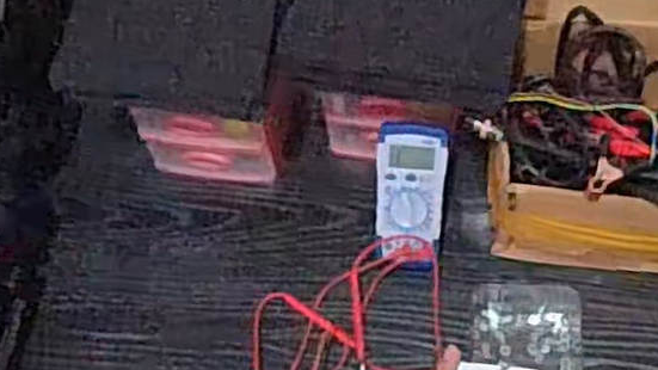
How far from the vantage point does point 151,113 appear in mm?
889

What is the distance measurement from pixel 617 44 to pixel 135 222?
50.4 cm

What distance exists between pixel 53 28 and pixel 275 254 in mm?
292

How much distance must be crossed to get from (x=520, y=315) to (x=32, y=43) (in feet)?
1.673

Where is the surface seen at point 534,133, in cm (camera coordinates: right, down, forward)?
(19.2, -4.9, 80.5)

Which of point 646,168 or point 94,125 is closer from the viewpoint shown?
point 646,168

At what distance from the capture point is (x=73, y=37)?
857 mm

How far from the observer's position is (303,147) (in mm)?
899

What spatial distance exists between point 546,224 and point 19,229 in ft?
1.612

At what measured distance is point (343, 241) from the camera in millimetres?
890

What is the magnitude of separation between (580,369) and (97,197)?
489 millimetres

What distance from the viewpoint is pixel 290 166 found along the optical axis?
900 millimetres

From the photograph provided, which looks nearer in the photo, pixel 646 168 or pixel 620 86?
pixel 646 168

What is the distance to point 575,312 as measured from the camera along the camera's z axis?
31.33 inches

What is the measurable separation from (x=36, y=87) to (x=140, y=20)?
115mm

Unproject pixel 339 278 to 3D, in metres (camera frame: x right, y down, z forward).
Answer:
(0.011, 0.090, 0.833)

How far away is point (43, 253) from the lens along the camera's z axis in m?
0.851

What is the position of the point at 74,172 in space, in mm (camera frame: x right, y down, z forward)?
(-238, -10, 866)

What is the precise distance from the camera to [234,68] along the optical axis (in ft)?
2.947

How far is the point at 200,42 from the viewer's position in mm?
891
